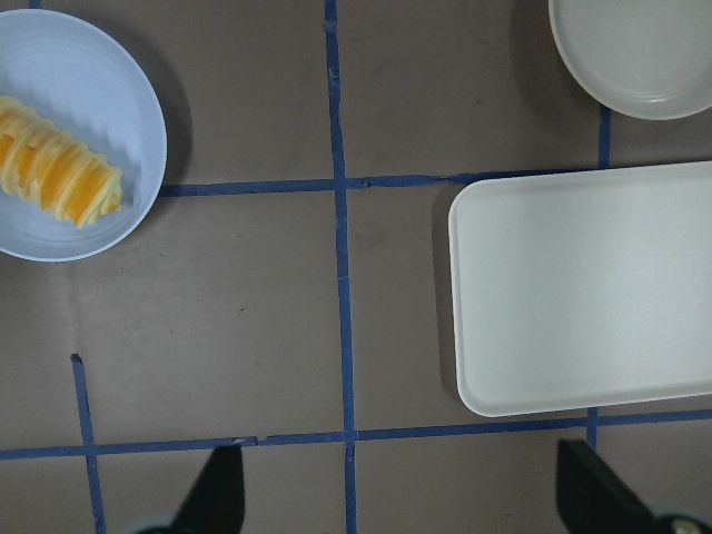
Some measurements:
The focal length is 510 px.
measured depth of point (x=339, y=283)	0.470 metres
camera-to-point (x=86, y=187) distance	0.408 metres
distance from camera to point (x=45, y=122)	0.415 metres
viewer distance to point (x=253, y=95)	0.440 metres
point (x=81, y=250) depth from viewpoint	0.438 metres
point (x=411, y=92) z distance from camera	0.446 metres
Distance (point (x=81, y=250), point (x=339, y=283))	0.223 metres
